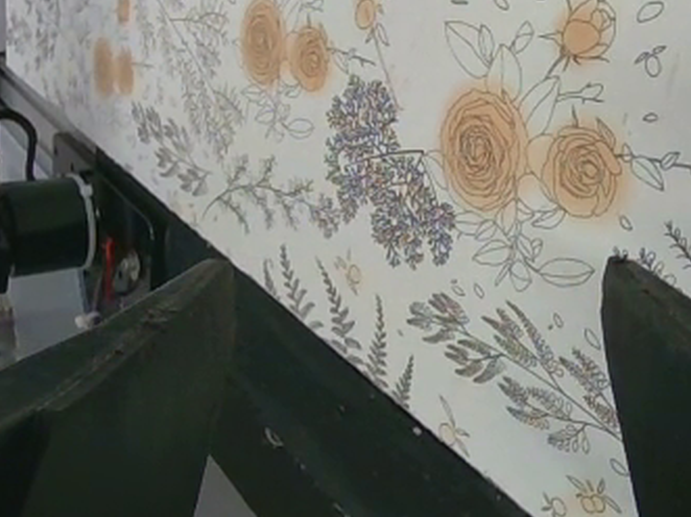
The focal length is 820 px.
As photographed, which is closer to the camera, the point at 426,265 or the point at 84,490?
the point at 84,490

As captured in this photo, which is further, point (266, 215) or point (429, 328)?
point (266, 215)

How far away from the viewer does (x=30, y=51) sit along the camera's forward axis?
685mm

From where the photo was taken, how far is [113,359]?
0.327ft

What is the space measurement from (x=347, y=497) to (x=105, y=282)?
0.914 feet

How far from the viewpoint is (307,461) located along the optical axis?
15.17 inches

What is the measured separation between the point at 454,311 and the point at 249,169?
0.15 m

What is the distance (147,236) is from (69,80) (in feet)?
0.57

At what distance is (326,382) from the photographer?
0.36 meters

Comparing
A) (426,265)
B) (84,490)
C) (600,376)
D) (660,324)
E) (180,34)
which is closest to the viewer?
(84,490)

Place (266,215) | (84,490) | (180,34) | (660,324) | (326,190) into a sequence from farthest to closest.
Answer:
1. (180,34)
2. (266,215)
3. (326,190)
4. (660,324)
5. (84,490)

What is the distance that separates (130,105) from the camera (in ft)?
1.68

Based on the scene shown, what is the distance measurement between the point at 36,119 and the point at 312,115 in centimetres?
42.6

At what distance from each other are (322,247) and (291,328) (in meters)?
0.05

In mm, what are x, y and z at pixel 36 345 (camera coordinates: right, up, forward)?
(-276, -76, 778)

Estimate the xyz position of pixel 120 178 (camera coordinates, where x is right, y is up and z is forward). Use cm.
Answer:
(-14.4, 5.3, 54.2)

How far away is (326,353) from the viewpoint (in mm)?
360

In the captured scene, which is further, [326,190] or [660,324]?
[326,190]

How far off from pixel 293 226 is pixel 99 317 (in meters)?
0.29

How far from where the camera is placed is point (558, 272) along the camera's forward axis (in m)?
0.24

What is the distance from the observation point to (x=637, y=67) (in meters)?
0.20

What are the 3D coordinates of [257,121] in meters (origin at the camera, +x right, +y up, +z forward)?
(-0.040, 0.063, 0.380)

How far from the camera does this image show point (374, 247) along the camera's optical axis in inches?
12.45
